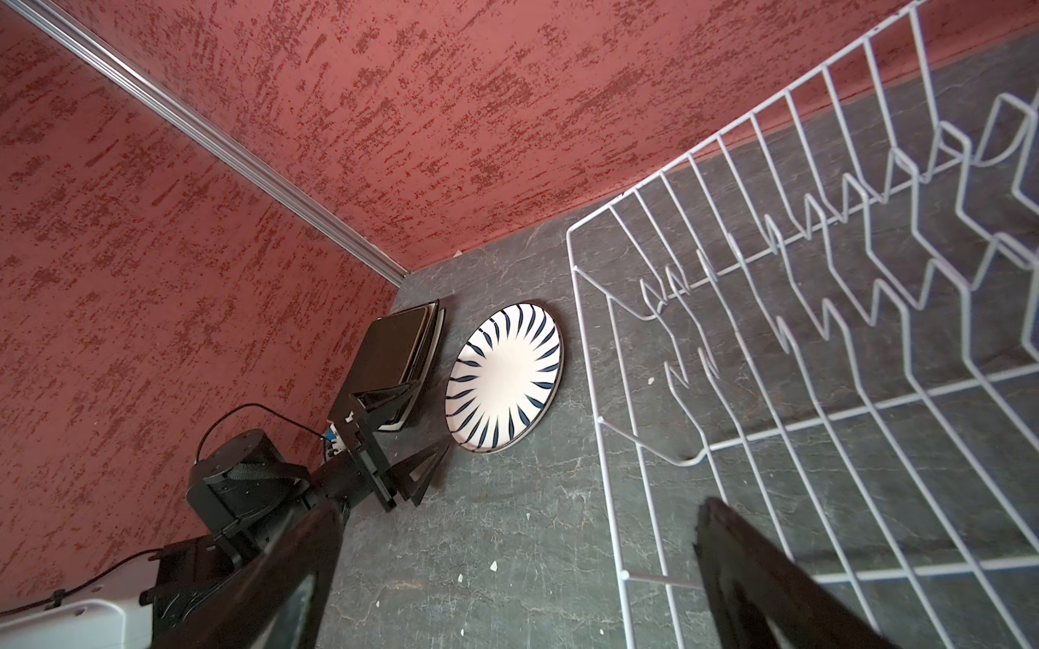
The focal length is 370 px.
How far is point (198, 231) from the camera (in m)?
0.677
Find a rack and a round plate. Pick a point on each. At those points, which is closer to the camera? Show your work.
Rack: at (839, 474), depth ≈ 24.6 cm
Round plate: at (506, 370), depth ≈ 50.3 cm
Compare the depths: 24.6 < 50.3
Answer: rack
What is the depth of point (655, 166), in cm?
52.3
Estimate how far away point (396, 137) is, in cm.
59.4
